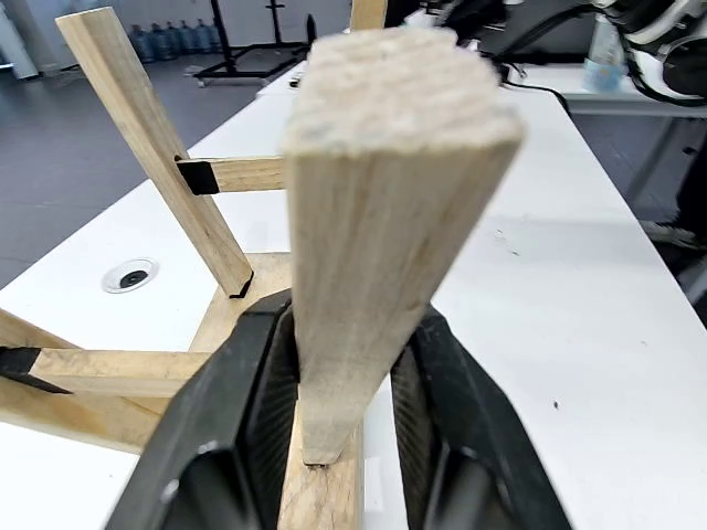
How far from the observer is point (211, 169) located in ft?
0.716

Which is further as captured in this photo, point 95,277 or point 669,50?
point 95,277

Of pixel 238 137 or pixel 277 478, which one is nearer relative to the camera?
pixel 277 478

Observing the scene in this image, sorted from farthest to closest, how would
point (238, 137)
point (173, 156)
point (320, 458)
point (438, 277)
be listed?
1. point (238, 137)
2. point (173, 156)
3. point (320, 458)
4. point (438, 277)

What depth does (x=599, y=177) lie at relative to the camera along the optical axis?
48.6 cm

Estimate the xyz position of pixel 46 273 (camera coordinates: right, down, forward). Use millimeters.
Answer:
(-348, -10, 379)

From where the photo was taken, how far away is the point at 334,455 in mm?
146

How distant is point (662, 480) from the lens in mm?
205

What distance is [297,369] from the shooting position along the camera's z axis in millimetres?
81

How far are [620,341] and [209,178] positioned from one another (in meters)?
0.346

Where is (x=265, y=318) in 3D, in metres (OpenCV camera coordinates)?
(-0.019, 0.008, 0.072)

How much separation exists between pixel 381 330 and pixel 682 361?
0.331 metres

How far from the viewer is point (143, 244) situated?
1.354 ft

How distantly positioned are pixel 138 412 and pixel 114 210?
16.05 inches

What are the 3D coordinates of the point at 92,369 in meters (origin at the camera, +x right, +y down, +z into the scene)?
(-0.108, 0.036, 0.138)

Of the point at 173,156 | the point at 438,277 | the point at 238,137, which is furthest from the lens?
the point at 238,137

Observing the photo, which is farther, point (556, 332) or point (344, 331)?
point (556, 332)

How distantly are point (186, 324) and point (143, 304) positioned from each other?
0.062 metres

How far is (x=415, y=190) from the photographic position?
0.039 meters

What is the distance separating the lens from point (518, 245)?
381 mm

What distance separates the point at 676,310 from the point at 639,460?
0.545 ft

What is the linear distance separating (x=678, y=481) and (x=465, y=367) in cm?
25.4

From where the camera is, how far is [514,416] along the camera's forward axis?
5.7 centimetres
